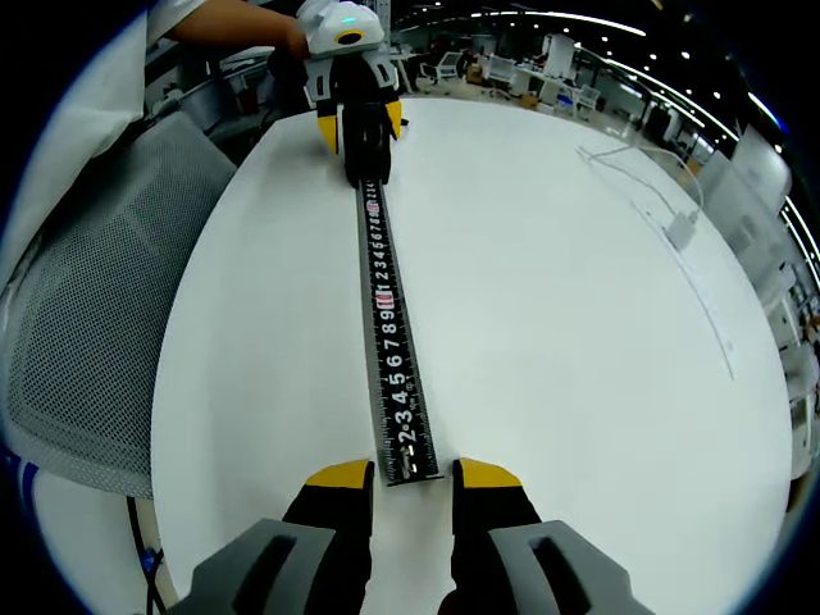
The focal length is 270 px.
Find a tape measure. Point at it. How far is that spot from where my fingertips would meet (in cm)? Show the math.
Where the fingertips would meet: at (421, 449), depth ≈ 12.5 cm
Tape measure: at (397, 393), depth ≈ 13.7 cm
Ahead = object depth − fingertip depth = 13.7 − 12.5 = 1.2 cm
Right of the fingertips ≈ -1.2 cm
Down from the fingertips ≈ -2.6 cm
Straight-line distance = √(ahead² + right² + down²) = √(1.2² + (-1.2)² + (-2.6)²) = 3.1 cm
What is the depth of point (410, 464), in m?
0.116
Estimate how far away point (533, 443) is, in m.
0.134
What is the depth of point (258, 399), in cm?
14.0
